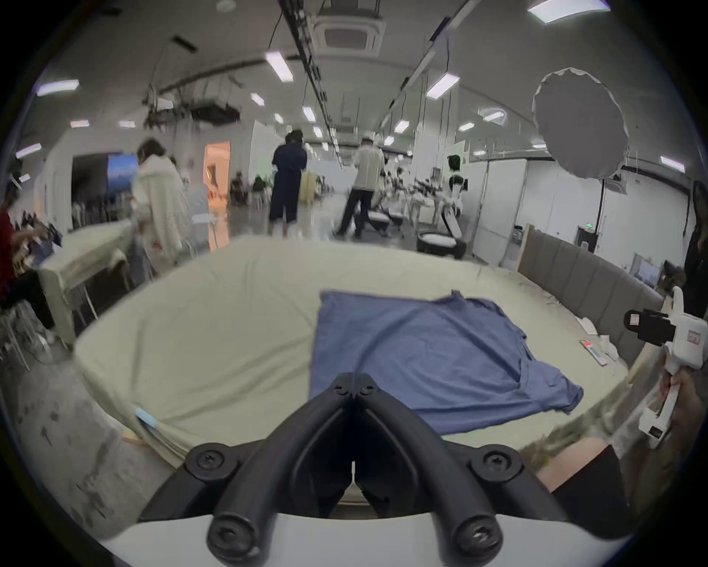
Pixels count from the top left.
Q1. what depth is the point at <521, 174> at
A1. 204.1 centimetres

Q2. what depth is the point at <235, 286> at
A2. 58.8 centimetres

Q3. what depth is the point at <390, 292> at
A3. 68.7 centimetres

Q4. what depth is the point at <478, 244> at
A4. 327.9 centimetres

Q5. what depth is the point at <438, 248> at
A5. 271.2 centimetres

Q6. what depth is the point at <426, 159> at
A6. 538.5 centimetres

